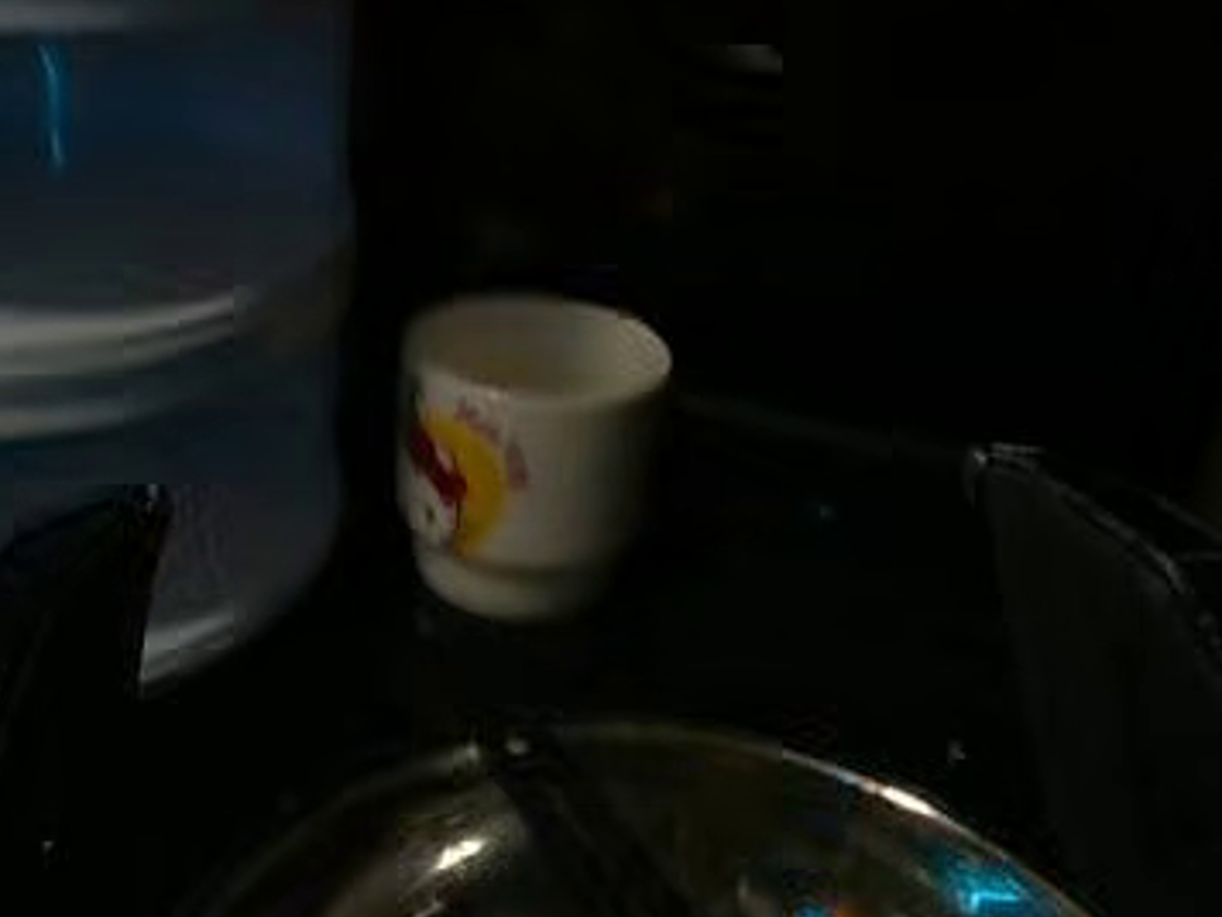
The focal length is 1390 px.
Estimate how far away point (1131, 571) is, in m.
0.086
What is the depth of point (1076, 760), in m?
0.092
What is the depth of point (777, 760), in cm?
28.3
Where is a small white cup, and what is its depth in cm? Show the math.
Position in the image: (526, 448)
Opposite edges: (486, 612), (550, 295)
Apparent span = sqrt((550 - 486)^2 + (612 - 295)^2) = 323 px
Actual span ≈ 10.9 cm
Depth = focal length * actual span / apparent span = 1390 * 10.9 / 323 = 46.9 cm
